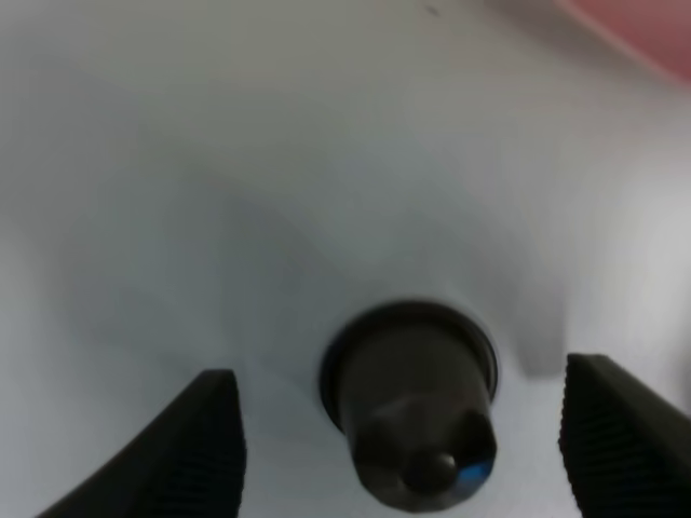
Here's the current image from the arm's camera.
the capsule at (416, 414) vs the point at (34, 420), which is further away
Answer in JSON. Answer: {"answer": "point at (34, 420)"}
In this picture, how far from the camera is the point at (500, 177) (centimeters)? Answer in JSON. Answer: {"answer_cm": 12.0}
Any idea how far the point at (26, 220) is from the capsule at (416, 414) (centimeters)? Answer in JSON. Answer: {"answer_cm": 7.4}
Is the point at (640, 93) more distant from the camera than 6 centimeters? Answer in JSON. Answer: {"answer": true}
